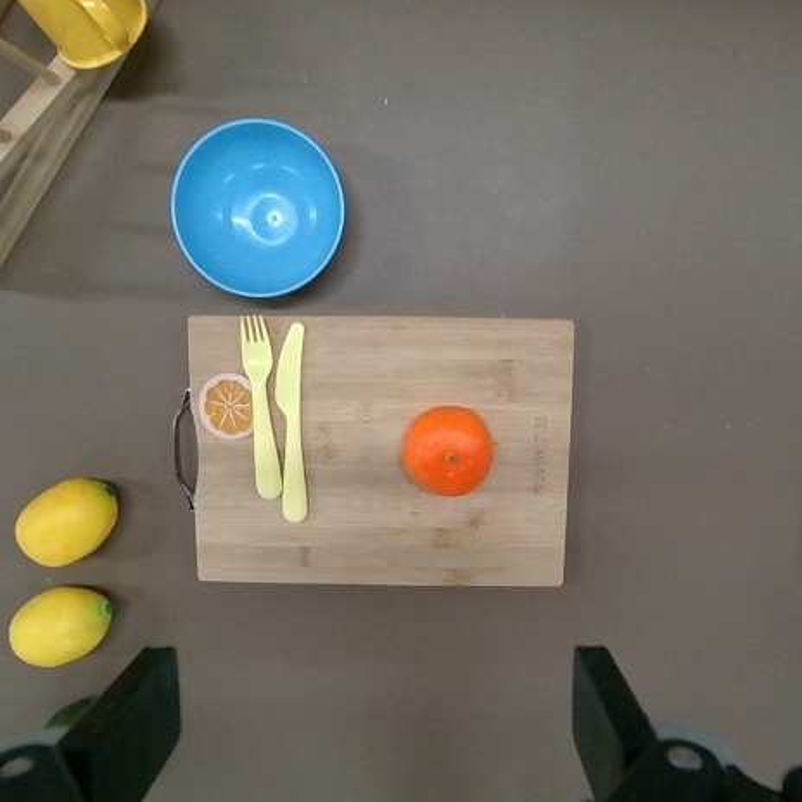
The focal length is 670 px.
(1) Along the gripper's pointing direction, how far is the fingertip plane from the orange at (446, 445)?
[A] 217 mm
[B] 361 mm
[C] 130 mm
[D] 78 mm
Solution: B
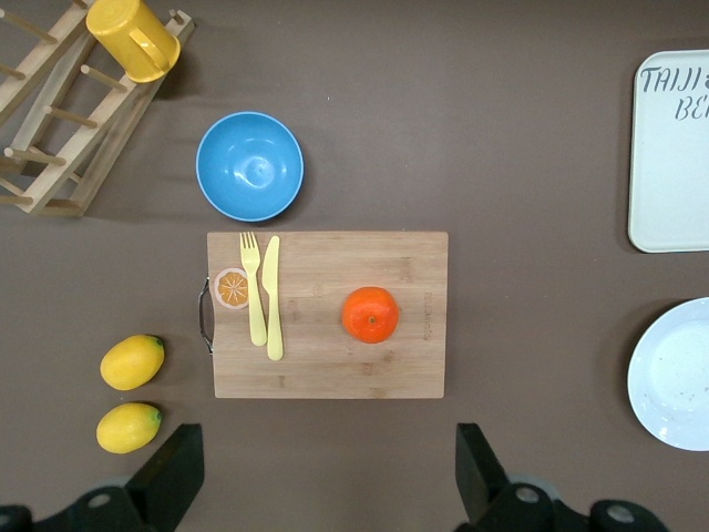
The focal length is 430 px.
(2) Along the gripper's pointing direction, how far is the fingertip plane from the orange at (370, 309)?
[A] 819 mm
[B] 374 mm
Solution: B
